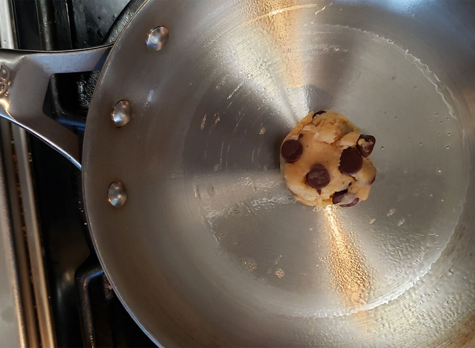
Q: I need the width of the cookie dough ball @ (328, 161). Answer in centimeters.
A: about 4 cm
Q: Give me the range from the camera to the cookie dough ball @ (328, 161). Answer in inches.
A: about 7 in
